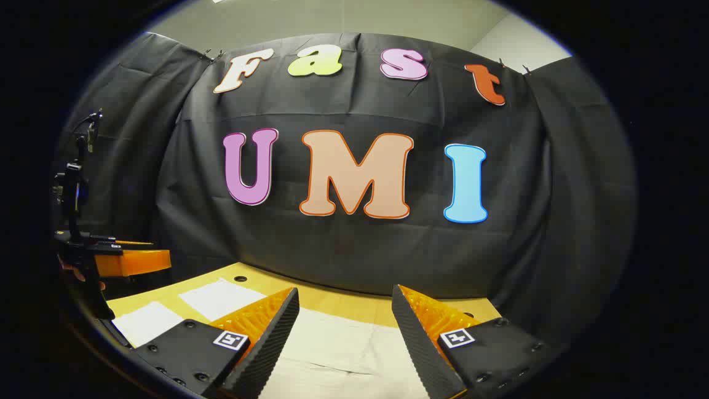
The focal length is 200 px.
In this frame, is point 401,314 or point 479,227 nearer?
point 401,314

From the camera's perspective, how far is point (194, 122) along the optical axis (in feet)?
2.09

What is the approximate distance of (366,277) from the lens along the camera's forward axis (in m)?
0.64

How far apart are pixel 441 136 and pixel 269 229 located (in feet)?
2.34

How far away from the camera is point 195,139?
642 millimetres

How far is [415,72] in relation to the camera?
1.930 feet

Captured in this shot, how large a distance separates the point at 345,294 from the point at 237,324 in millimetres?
647

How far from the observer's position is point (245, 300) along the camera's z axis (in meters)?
0.48

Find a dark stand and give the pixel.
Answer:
[74,189]

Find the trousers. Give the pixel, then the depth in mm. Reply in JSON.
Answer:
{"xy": [344, 353], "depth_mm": 323}

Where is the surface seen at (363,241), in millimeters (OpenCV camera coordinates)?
(31, 153, 622)

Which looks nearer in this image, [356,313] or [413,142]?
[356,313]

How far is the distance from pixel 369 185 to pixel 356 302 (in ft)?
1.47

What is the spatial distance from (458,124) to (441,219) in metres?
0.39

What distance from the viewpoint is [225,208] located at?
0.66 meters

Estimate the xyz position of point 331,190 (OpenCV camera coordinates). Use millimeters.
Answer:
(-71, -31, 617)

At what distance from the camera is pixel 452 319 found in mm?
87

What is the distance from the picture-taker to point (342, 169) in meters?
0.61

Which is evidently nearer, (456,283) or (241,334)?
(241,334)
